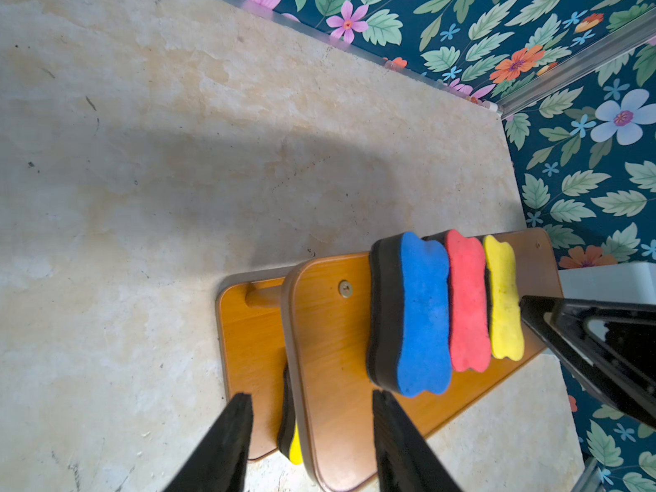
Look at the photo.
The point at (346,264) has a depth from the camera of 5.5in.
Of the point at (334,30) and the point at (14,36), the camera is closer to the point at (14,36).
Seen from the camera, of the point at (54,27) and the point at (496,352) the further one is the point at (54,27).
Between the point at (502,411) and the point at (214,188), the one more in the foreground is the point at (214,188).
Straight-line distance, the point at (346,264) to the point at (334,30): 15.7in.
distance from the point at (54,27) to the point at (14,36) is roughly 1.1in
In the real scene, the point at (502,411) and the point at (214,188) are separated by 20.6in, point to point.
